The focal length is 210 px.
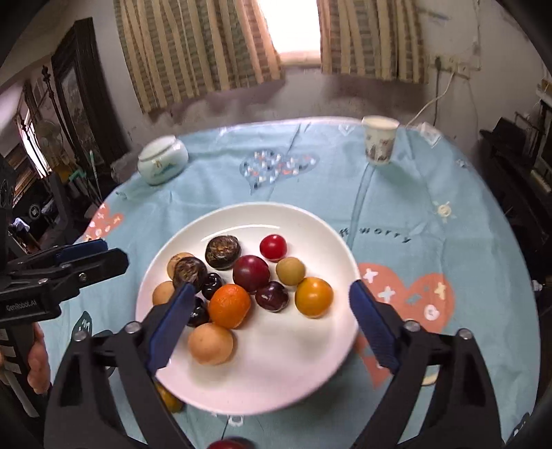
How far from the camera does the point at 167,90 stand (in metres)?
0.880

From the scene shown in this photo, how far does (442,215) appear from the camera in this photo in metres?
0.243

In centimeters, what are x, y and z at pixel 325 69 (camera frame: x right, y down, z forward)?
(21.3, -62.9, 66.7)

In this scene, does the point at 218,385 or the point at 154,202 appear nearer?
the point at 218,385

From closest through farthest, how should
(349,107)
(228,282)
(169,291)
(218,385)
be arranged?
(218,385) < (169,291) < (228,282) < (349,107)

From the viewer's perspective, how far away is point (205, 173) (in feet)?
1.467

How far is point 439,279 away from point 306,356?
17.8cm

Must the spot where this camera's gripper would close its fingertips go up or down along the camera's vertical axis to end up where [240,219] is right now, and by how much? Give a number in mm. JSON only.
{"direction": "up", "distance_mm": 46}

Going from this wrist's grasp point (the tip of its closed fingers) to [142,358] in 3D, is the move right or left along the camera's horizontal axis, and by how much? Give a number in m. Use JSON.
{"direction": "left", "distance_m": 0.047}

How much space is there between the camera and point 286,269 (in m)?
0.207

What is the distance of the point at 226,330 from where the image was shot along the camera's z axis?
186mm

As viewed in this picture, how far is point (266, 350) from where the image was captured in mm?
183

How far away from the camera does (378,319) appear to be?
0.078m

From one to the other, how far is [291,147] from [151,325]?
1.470 feet

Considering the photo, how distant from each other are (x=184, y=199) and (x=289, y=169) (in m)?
0.215

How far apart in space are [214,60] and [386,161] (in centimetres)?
84.6

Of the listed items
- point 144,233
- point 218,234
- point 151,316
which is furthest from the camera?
point 144,233

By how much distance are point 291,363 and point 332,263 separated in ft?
0.373

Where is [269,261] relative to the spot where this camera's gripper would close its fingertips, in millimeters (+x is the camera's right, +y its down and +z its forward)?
(-5, 7, 126)

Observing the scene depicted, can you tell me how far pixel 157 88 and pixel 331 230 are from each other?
46.80 inches

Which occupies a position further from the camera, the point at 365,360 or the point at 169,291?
the point at 169,291

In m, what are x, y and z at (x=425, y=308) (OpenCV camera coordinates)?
(0.168, 0.090, 0.176)

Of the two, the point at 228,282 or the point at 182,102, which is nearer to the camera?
the point at 228,282

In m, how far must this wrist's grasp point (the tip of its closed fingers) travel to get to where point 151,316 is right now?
0.076

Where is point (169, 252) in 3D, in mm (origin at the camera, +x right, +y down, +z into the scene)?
(-142, 36, 264)

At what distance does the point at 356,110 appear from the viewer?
2.823ft

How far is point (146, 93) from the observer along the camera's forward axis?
920mm
